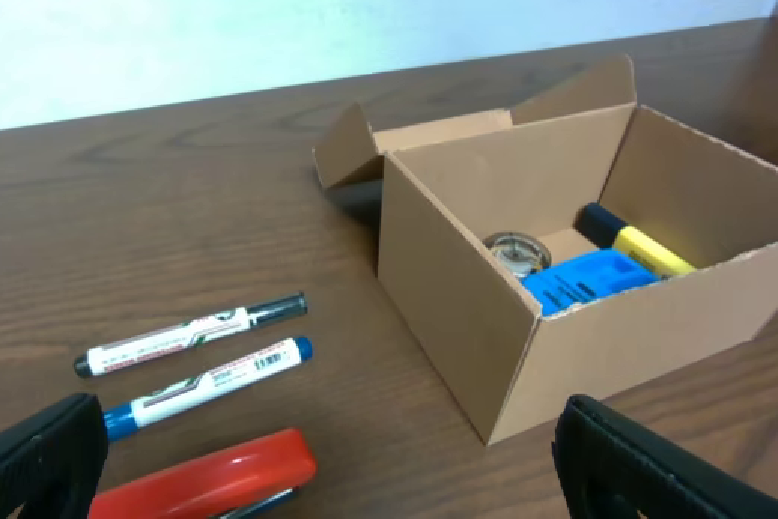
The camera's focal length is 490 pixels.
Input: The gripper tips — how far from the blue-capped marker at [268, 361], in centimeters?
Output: 18.5 centimeters
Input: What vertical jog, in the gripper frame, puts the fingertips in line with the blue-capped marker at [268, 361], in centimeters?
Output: 10.6 centimeters down
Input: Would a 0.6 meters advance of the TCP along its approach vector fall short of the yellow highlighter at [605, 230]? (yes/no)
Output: no
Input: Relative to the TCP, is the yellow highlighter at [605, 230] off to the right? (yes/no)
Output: yes
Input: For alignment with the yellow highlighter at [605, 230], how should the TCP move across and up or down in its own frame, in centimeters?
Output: 20.2 centimeters right; 7.1 centimeters down
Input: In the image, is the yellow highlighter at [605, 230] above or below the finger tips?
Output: above
